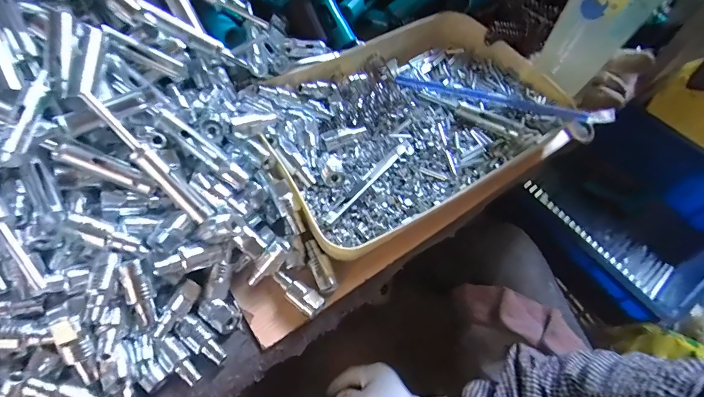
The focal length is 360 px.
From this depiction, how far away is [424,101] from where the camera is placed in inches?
17.54

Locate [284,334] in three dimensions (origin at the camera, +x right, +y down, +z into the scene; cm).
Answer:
(-5.9, 11.9, 31.5)

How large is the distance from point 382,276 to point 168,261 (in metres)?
0.191

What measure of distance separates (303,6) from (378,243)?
1.051 ft

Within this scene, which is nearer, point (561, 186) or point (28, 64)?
point (28, 64)

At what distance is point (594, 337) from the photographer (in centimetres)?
65.1

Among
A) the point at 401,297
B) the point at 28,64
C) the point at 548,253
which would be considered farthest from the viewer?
the point at 401,297

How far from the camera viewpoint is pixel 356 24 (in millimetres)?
506

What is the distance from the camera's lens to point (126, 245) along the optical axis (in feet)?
0.913

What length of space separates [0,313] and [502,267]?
55.2 centimetres

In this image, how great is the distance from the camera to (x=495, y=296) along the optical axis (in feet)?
1.588

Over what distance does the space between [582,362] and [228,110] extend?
1.418 feet

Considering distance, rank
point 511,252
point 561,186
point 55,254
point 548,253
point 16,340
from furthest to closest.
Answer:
point 561,186, point 548,253, point 511,252, point 55,254, point 16,340

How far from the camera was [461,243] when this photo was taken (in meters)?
0.567

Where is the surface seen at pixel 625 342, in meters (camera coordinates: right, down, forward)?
(0.465, 0.245, 0.612)

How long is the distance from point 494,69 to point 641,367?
347mm

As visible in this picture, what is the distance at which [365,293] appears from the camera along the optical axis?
1.148ft

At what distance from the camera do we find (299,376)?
752 millimetres

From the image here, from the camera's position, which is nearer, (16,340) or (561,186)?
(16,340)

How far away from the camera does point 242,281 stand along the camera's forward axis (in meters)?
0.335

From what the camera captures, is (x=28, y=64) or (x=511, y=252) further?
(x=511, y=252)

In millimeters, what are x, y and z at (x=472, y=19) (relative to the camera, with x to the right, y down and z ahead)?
(149, -221, 456)

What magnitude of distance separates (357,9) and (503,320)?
457mm
